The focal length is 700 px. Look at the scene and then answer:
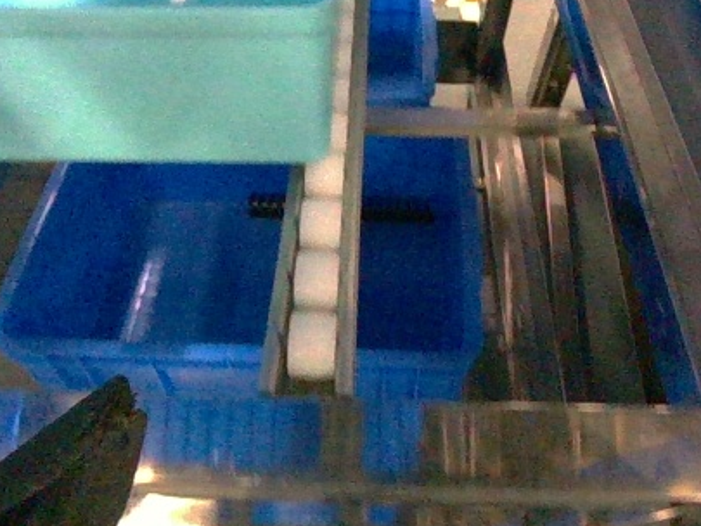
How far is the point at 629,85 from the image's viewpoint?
0.418 metres

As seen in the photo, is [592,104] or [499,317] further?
[499,317]

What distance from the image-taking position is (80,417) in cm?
8.8

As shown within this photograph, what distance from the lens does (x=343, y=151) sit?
405 millimetres

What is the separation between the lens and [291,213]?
1.247 feet

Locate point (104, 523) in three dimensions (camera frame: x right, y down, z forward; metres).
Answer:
(-0.031, 0.033, 0.090)

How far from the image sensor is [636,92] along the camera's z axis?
1.357 ft

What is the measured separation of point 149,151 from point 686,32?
33.9 centimetres

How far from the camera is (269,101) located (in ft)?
1.163

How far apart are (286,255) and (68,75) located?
0.460ft

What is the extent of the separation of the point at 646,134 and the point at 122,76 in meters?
0.285

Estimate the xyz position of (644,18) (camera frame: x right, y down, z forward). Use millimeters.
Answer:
(194, -162, 452)

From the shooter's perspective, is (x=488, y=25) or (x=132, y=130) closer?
(x=132, y=130)

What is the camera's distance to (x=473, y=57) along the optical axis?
990mm

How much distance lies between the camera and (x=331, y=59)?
348mm

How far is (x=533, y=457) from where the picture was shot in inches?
11.25

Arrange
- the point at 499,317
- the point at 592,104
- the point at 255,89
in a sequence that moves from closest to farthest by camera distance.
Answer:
the point at 255,89, the point at 592,104, the point at 499,317

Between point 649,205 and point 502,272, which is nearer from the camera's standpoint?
point 649,205

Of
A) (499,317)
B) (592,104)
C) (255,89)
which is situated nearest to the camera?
(255,89)

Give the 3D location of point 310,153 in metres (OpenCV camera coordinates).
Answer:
(-0.022, -0.061, 0.383)

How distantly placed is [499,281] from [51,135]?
0.607m

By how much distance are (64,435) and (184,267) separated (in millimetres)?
787

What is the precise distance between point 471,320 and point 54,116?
1.333 feet
